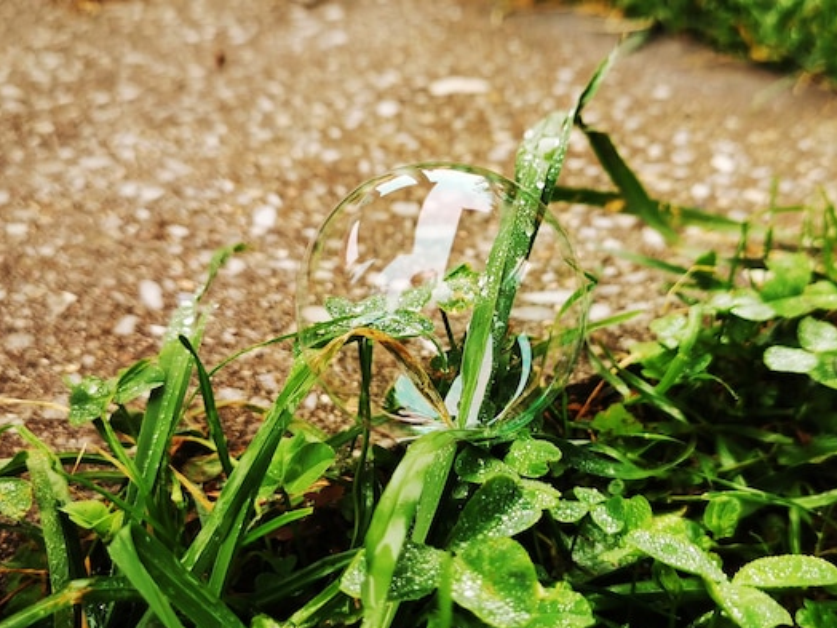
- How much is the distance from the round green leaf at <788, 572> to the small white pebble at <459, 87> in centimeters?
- 20.3 cm
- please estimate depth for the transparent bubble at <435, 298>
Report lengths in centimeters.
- 25.1 cm
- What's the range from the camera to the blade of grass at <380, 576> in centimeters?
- 19.1 cm
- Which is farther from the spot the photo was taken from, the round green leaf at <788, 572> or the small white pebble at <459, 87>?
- the small white pebble
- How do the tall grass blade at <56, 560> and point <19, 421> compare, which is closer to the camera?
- the tall grass blade at <56, 560>
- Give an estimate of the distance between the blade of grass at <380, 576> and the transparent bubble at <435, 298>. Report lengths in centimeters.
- 7.4 cm
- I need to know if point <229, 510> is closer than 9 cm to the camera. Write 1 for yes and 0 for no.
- 0
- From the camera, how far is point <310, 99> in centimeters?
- 36.8 cm
